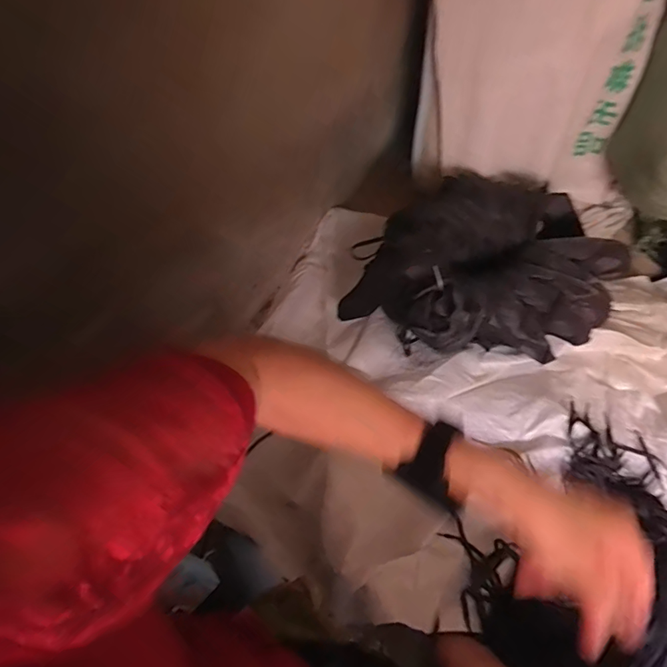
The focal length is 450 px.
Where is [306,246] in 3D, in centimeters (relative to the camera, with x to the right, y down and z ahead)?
(-6.6, -21.1, 108.5)

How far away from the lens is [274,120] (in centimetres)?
62.0

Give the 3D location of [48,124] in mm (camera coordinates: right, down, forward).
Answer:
(-132, -96, 206)

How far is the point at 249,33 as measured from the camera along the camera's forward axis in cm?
47.7

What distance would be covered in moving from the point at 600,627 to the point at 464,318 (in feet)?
1.90

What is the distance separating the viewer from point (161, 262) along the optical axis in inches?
22.01

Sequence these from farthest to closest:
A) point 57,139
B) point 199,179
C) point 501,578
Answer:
point 501,578
point 199,179
point 57,139

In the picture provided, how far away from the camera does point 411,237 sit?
855mm

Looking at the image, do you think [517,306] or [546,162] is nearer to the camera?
[517,306]

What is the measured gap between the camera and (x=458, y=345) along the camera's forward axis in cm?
92.1

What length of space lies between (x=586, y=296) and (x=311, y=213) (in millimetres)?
612

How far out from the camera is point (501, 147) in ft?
3.34

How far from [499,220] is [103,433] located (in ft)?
3.14

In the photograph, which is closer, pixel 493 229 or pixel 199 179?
pixel 199 179

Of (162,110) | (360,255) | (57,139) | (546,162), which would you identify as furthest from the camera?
(546,162)

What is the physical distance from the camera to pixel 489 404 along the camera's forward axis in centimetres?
92.8

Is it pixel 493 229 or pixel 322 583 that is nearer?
pixel 322 583

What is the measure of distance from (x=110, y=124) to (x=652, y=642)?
91.3 centimetres

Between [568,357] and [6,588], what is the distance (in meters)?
1.08

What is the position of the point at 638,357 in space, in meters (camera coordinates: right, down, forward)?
(0.686, 0.054, 1.004)

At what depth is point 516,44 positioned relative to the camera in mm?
833

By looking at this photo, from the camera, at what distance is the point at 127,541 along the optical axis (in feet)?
0.68

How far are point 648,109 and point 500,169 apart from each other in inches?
11.97
